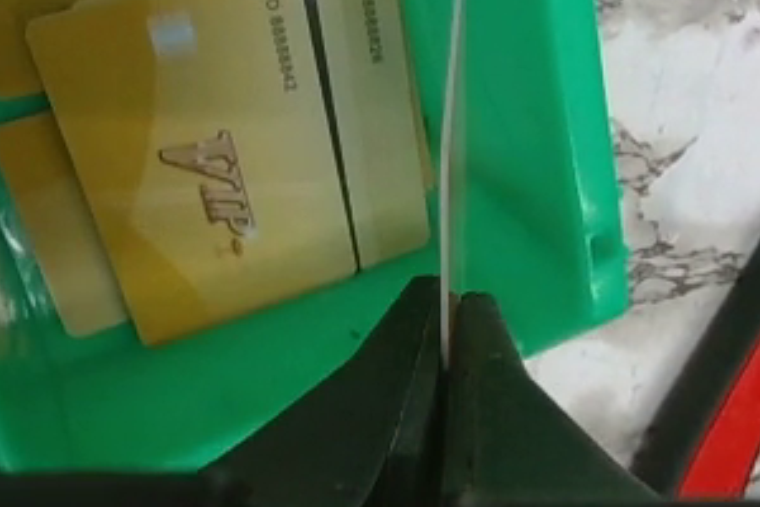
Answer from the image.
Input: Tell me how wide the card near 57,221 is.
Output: 14 mm
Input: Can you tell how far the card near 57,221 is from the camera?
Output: 214 mm
